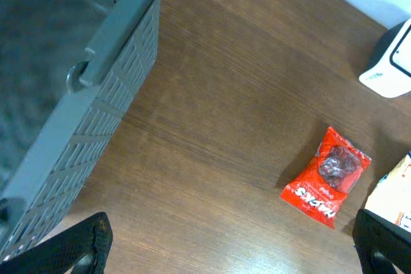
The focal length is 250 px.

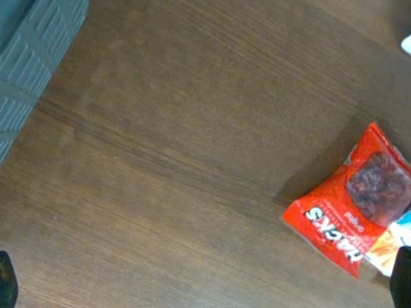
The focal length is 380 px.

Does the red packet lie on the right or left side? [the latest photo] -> Right.
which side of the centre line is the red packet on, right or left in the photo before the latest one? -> Right.
